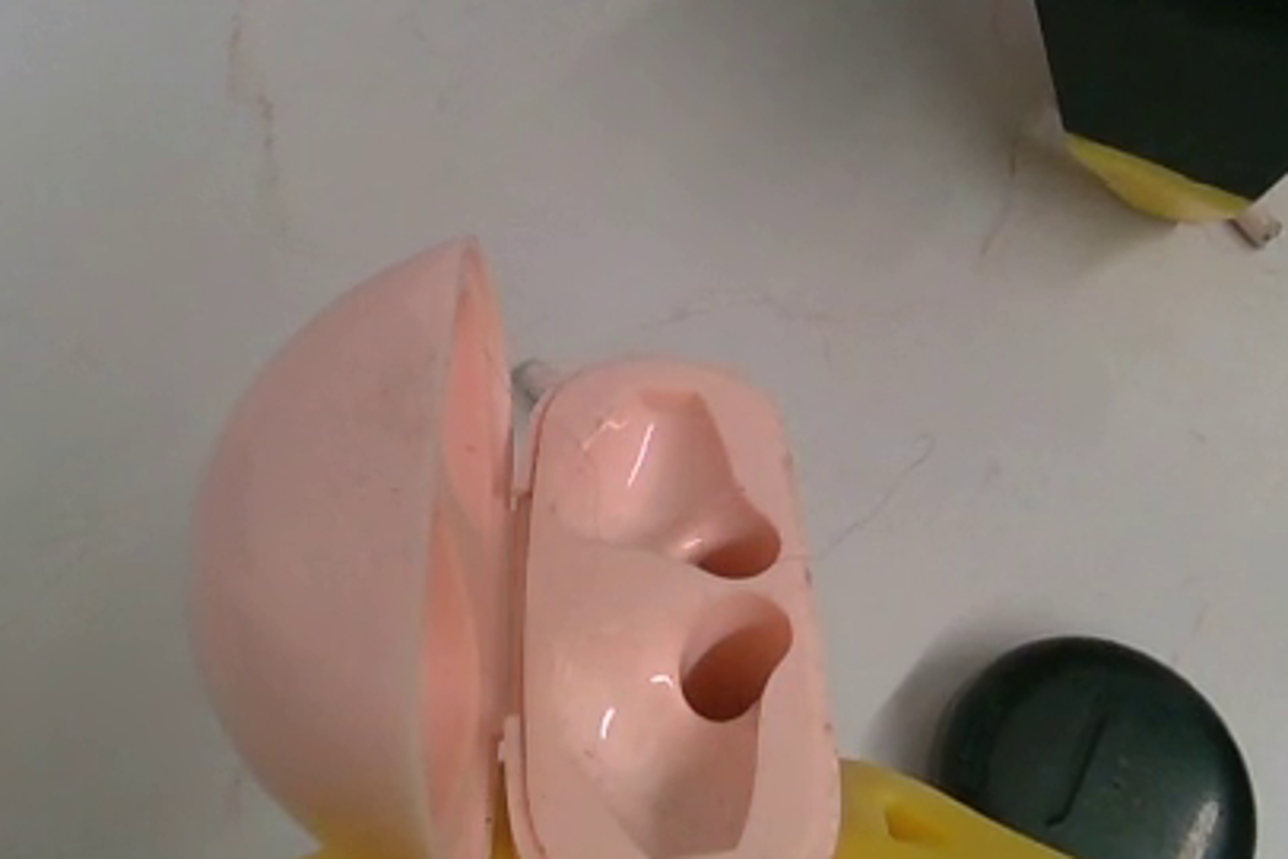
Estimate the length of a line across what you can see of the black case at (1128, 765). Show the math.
Real size ≈ 4.6 cm
Edges: (971, 687), (1254, 829)
Size in the image = sqrt((1254 - 971)^2 + (829 - 687)^2) = 317 px
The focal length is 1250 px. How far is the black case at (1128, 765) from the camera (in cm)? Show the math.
Distance from the camera = focal length * real size / size in the image = 1250 * 4.6 / 317 = 18.1 cm
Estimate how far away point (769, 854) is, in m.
0.072
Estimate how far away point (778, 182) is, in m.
0.256
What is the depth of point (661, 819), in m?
0.075
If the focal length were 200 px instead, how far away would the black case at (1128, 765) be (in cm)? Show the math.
Distance from the camera = focal length * real size / size in the image = 200 * 4.6 / 317 = 2.9 cm
